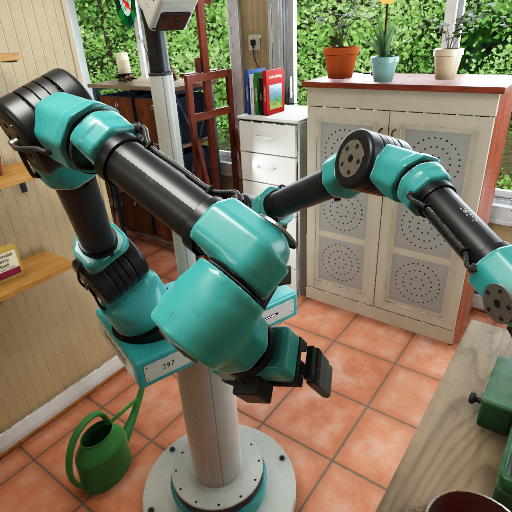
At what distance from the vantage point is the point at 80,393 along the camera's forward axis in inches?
80.19

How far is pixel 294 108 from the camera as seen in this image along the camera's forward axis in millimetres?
2563

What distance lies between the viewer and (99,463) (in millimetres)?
1569

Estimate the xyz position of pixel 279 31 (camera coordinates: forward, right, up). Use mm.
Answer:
(2550, 135, 1285)

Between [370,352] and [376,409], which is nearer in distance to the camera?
[376,409]

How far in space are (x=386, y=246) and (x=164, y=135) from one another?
59.06 inches

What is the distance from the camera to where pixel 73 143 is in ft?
1.62

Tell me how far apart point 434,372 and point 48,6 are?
85.52 inches

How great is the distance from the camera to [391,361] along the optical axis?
7.137 feet

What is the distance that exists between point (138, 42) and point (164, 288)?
2.81 meters

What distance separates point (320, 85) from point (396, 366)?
1380 mm

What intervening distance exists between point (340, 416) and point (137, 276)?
1.25m

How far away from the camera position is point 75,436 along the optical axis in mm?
1508

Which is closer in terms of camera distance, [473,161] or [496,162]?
[473,161]

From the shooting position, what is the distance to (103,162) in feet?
1.59

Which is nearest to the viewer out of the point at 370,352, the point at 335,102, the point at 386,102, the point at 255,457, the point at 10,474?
the point at 255,457

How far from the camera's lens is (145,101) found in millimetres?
2876

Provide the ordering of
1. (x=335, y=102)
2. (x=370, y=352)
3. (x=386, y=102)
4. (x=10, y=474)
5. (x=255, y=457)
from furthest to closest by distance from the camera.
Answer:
(x=370, y=352) → (x=335, y=102) → (x=386, y=102) → (x=10, y=474) → (x=255, y=457)

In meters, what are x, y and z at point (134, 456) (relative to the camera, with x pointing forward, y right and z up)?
(1.761, -0.480, -0.793)

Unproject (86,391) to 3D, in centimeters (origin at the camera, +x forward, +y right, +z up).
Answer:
(206.3, -78.5, -62.8)

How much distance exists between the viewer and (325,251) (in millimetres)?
2474

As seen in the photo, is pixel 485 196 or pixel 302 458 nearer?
pixel 302 458

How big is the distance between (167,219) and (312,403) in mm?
1686
